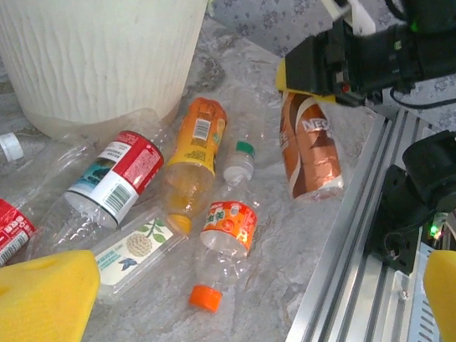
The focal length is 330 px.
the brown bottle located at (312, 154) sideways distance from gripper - Right by 5.3 centimetres
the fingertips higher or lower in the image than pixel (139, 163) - Lower
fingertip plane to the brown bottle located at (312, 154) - 22.9 centimetres
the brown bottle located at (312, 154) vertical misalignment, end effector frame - Down by 8.0 centimetres
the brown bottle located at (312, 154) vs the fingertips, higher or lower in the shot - Higher
